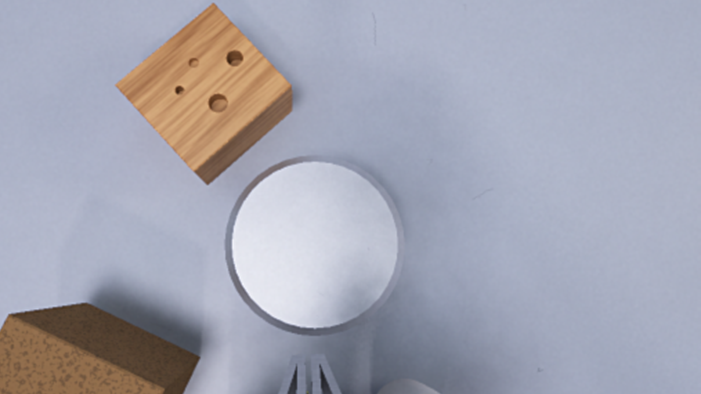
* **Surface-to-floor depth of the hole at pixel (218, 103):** 0.9 centimetres
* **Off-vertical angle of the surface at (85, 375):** 90°
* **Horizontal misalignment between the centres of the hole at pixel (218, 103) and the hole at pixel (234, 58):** 2.3 centimetres
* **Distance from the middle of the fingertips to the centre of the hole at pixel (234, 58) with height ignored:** 12.7 centimetres
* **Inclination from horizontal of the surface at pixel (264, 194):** 0°
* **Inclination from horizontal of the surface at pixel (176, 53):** 0°
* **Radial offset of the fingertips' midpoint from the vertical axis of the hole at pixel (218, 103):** 10.9 centimetres
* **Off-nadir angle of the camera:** 9°
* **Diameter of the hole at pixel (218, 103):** 0.9 centimetres
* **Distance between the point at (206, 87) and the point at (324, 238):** 8.9 centimetres
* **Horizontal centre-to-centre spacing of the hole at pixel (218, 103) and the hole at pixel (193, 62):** 2.3 centimetres
